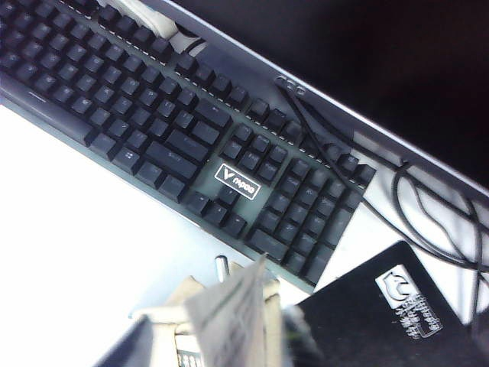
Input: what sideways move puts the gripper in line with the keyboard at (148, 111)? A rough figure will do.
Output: 0.09 m to the left, roughly.
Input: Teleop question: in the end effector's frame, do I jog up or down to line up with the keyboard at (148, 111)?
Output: You'd move down.
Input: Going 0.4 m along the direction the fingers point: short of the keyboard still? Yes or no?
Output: No
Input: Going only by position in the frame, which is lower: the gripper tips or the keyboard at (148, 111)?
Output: In the frame, the gripper tips appear lower than the keyboard at (148, 111).
